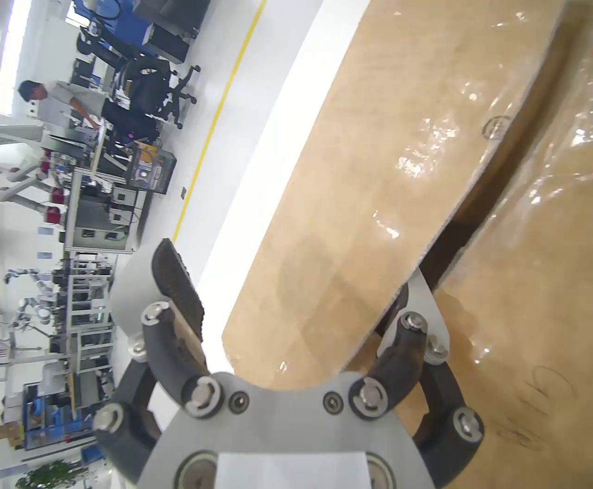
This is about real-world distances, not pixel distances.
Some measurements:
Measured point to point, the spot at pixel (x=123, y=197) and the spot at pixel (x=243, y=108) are 7 feet apart.
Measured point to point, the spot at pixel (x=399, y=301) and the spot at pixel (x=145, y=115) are 12 feet apart.
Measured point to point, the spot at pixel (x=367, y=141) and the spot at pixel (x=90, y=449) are 22 feet apart.
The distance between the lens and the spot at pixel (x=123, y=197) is 9 feet.
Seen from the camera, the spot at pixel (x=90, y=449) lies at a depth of 12 feet.
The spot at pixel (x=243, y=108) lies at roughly 5 feet from the camera.
